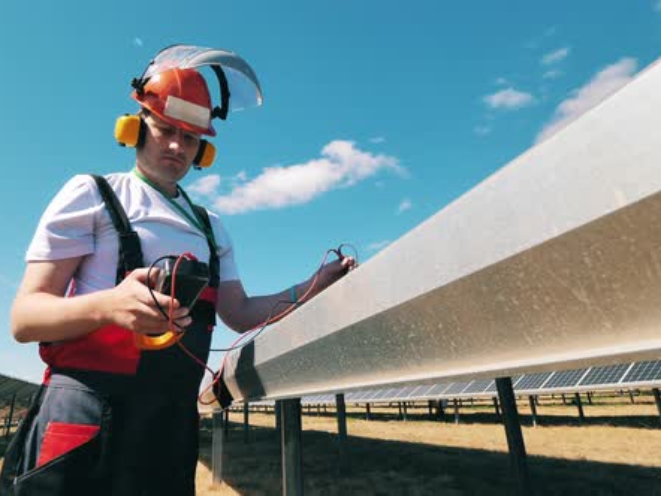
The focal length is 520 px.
Tell which of the red and white helmet at (190, 87) and the ear muff headband at (138, 139) is physically bigger. -> the red and white helmet
Determine whether the red and white helmet at (190, 87) is narrower than 0.4 m. Yes or no? -> yes
Which one is more distant from the lens: the clear face shield or the red and white helmet at (190, 87)? -> the clear face shield
Estimate the distance that separates the white t-shirt at (100, 238) and the clear face shield at (223, 69). -> about 0.70 m
Report the depth value at the white t-shirt. -> about 1.11 m
Can you estimate how far the red and white helmet at (190, 87) is from the ear muff headband at (138, 139)? -> about 0.19 m
